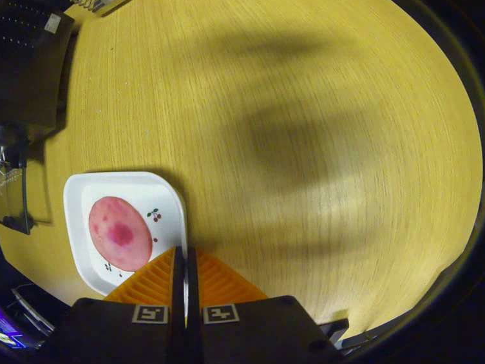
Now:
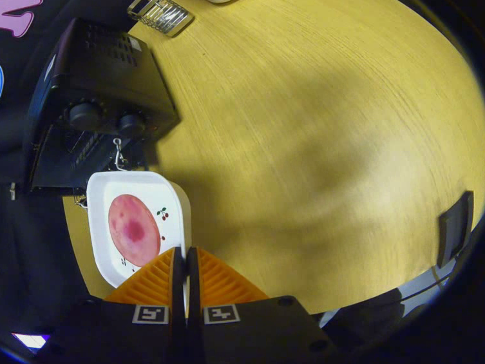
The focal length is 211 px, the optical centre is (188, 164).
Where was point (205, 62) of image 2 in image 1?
[106, 60]
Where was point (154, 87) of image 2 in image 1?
[38, 87]
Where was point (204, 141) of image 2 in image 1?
[75, 159]
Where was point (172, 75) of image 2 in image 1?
[76, 64]
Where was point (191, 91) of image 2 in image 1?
[81, 94]
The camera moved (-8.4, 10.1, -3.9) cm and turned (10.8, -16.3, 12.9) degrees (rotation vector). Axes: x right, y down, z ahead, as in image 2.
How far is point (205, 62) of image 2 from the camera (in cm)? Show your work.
Same point in image 1: (106, 60)
Lens distortion: too large to triangulate
Depth by eye ≈ 29.4 cm
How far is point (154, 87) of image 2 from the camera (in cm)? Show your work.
Same point in image 1: (38, 87)
Lens distortion: too large to triangulate
Depth by eye ≈ 29.1 cm
